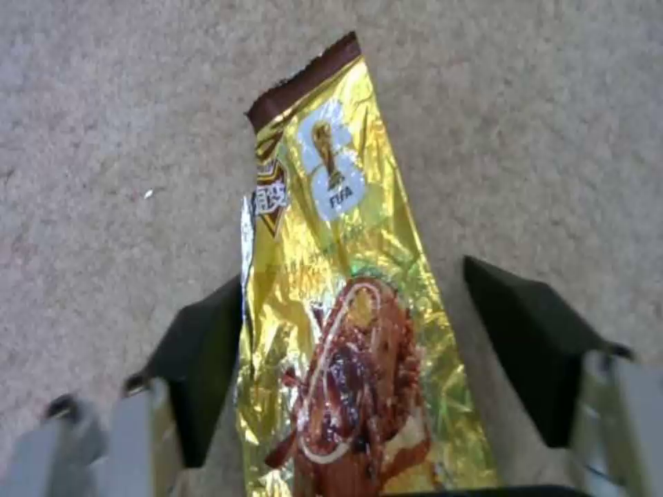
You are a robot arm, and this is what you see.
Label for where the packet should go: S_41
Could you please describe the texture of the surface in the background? The surface has a speckled, slightly rough texture in greyish-beige tones.
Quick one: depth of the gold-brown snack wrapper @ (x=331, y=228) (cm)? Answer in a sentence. It's about 11.6 cm away.
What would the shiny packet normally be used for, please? Packaging a snack
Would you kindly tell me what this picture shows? A shiny gold packet with a brown end and a food picture lies on a beige-grey surface, between the dark tips of a gripper.
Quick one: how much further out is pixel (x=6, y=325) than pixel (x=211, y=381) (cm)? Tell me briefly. Something like 2.6 cm.
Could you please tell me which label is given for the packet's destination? The packet should go to the place labelled S_41.
